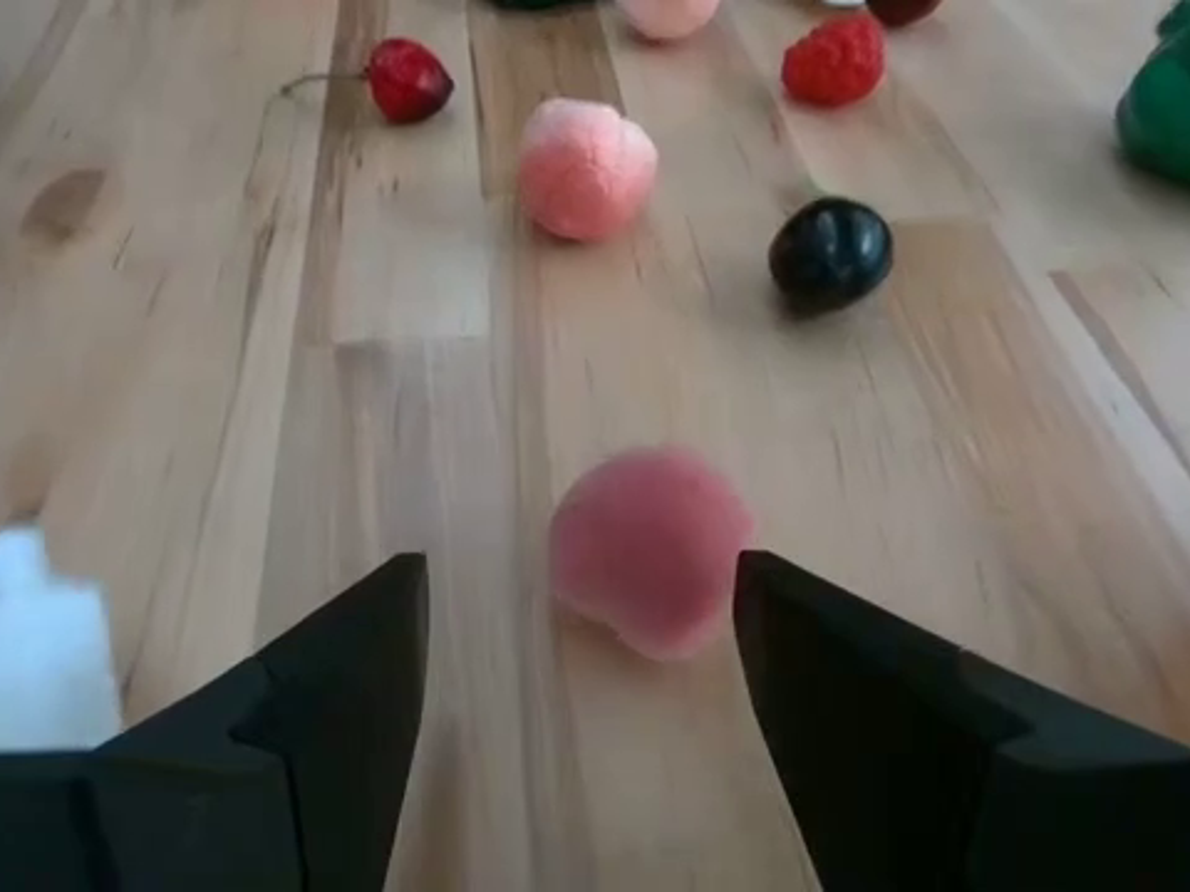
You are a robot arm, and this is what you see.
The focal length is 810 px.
Input: Keeping the pink produce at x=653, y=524 visible while masking the dark ball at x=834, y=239, from which side of the image should a card slide in: left or right?
Output: right
Input: Would tapping the dark ball from the right move it closer to the middle of the image?
Output: yes
